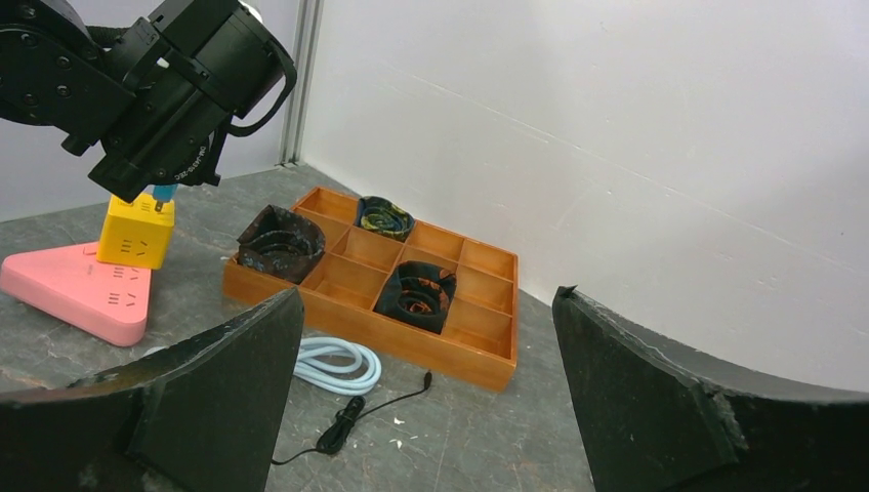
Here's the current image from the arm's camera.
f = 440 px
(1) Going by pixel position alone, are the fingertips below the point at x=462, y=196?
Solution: Yes.
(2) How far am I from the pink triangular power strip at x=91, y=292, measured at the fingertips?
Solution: Estimated at 41.8 centimeters.
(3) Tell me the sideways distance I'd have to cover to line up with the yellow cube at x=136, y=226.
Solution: 29.8 centimeters left or so.
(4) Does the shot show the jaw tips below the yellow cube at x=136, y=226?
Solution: Yes.
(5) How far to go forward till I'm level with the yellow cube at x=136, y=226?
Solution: About 21.7 centimeters, forward only.
